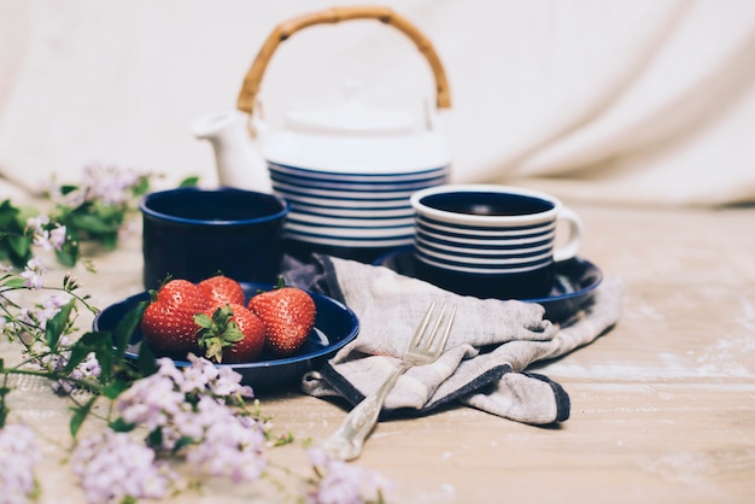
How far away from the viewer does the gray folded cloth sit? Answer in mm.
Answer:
The camera sees the gray folded cloth at a depth of 905mm.
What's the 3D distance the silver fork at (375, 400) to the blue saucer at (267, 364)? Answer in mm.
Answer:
In the real scene, the silver fork at (375, 400) and the blue saucer at (267, 364) are separated by 65mm, point to point.
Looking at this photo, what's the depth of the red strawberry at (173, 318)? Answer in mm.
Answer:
Along the camera's viewing axis, the red strawberry at (173, 318) is 849mm out.
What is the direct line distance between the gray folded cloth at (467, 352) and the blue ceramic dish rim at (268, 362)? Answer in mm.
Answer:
Measured point to point, the gray folded cloth at (467, 352) and the blue ceramic dish rim at (268, 362) are 134mm apart.
